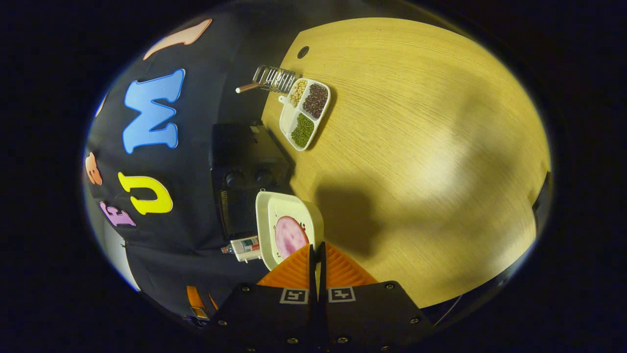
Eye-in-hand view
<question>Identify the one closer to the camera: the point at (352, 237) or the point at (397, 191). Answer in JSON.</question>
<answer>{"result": "point at (397, 191)"}</answer>
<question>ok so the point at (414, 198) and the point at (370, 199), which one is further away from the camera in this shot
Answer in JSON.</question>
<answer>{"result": "point at (370, 199)"}</answer>
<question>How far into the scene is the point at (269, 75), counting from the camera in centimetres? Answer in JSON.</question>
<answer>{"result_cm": 29.6}</answer>
